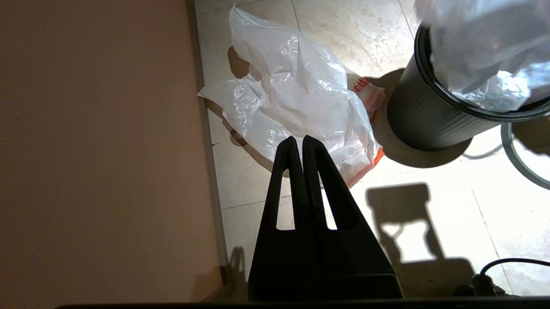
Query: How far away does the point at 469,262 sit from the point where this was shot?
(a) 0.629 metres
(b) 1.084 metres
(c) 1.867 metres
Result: (a) 0.629 metres
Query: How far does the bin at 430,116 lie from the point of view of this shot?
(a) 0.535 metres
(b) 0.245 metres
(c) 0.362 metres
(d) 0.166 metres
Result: (a) 0.535 metres
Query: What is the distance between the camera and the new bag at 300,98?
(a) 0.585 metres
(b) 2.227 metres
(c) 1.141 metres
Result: (a) 0.585 metres
